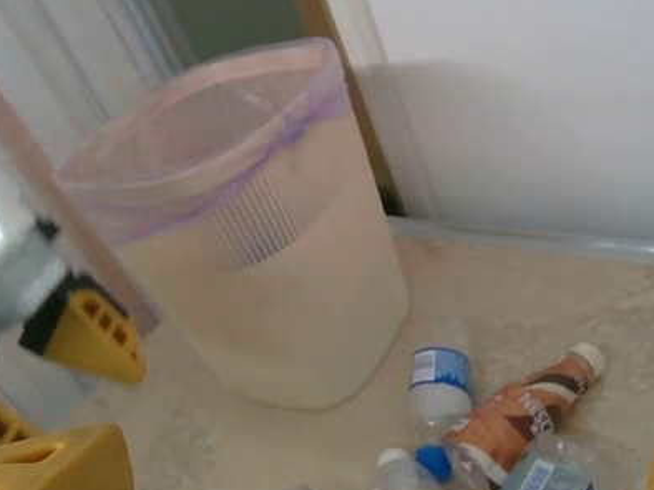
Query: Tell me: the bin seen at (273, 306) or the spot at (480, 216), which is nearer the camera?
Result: The bin seen at (273, 306).
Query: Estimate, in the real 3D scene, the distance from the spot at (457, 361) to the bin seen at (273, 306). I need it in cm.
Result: 17.5 centimetres.
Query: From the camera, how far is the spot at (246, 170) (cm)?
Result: 51.1 centimetres.
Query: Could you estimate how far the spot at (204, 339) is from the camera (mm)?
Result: 672 millimetres.
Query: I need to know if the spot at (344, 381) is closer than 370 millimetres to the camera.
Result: No.
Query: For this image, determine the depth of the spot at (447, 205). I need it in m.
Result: 0.942 metres.
